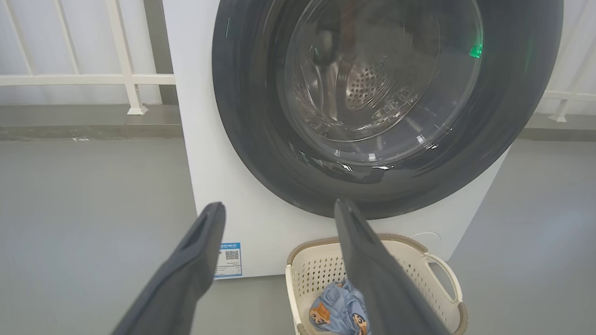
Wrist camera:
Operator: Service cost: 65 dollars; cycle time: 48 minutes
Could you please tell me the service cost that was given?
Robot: 65 dollars
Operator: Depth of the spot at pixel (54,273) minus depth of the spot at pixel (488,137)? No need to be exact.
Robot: 0.14 m
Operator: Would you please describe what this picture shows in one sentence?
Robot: A gripper points towards the front of a white washing machine with a dark round door, with a laundry basket holding blue patterned fabric on the grey floor below.
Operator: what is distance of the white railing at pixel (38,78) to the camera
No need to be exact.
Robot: 1.01 m
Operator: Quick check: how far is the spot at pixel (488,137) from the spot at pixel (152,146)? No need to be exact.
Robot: 1.11 m
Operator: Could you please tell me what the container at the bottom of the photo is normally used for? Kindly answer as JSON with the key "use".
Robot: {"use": "holding and carrying laundry"}
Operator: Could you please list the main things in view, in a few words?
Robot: Washing machine, laundry basket, blue fabric, railings, gripper fingers
